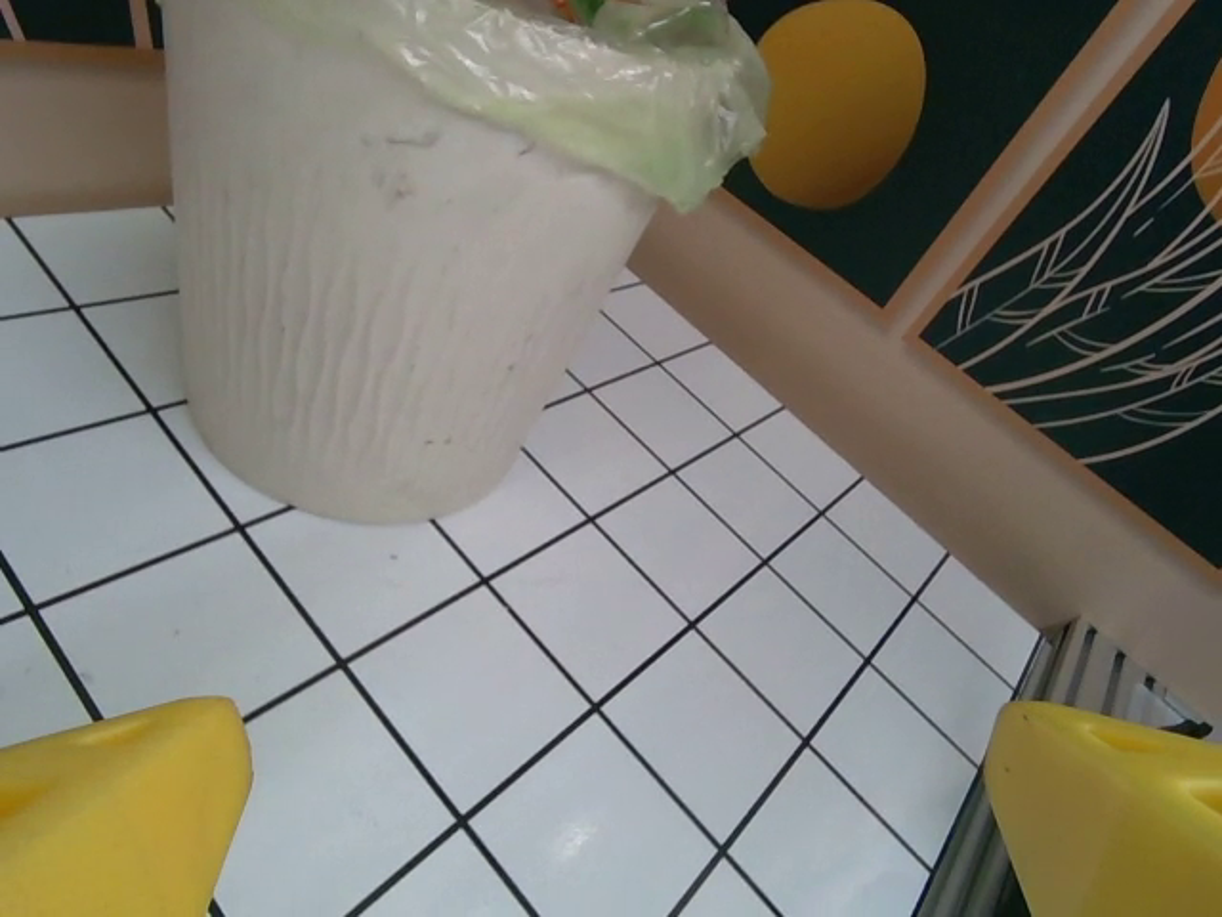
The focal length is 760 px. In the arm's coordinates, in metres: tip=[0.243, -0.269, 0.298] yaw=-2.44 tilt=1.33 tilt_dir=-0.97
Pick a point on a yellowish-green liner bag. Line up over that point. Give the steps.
Yellowish-green liner bag: pixel (629, 107)
Where the gripper would land: below the picture
Error right in the picture: about 0.004 m
Error up in the picture: about 0.254 m
Picture right, in the arm's axes = (cos(yaw), sin(yaw)) = (cos(-2.44), sin(-2.44)) = (-0.764, -0.645)
Picture up, in the arm's axes = (-sin(yaw), cos(yaw)) = (0.645, -0.764)
Move = error right * picture right + error up * picture up = 0.004 * (-0.764, -0.645) + 0.254 * (0.645, -0.764) = (0.161, -0.197) m
New position = tip + move = (0.243, -0.269) + (0.161, -0.197) = (0.404, -0.466) m
Length of the move = sqrt(0.161^2 + (-0.197)^2) = 0.254 m
Lined up before moving (within 0.02 m)? 0.254 >= 0.02, so no
